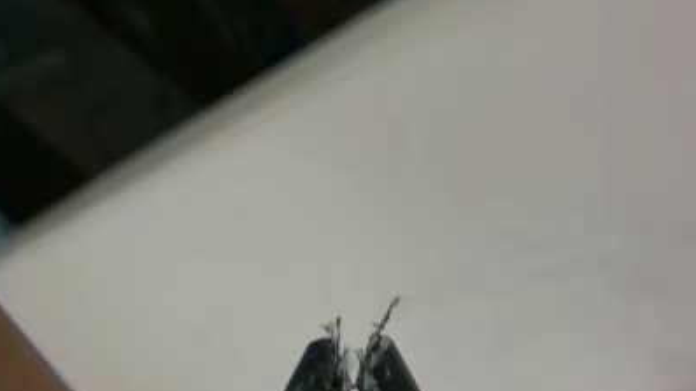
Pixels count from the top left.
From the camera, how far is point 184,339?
68.3 cm
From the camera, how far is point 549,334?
47.2 cm
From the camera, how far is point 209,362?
68.8 cm
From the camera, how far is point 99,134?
70.6 cm
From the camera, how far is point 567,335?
46.6 cm
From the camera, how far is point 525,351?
49.0 cm
